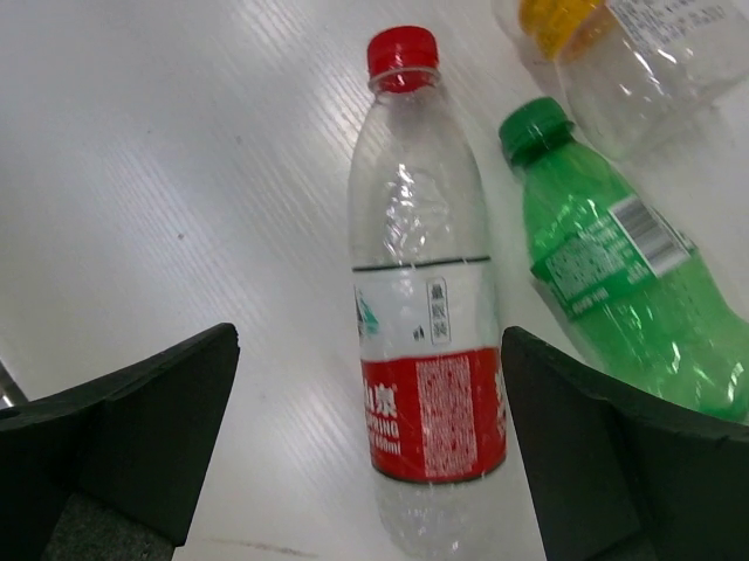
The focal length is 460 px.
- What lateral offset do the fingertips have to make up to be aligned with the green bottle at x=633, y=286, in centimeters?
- 9.9 centimeters right.
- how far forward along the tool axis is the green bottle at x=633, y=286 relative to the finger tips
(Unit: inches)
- 1.1 inches.
